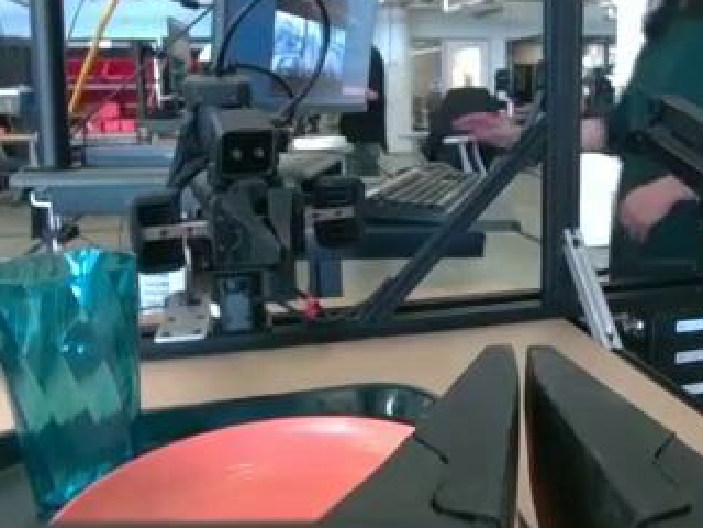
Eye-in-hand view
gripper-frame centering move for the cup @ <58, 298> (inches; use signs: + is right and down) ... (-9.9, 4.6)
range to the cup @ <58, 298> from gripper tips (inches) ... 15.9
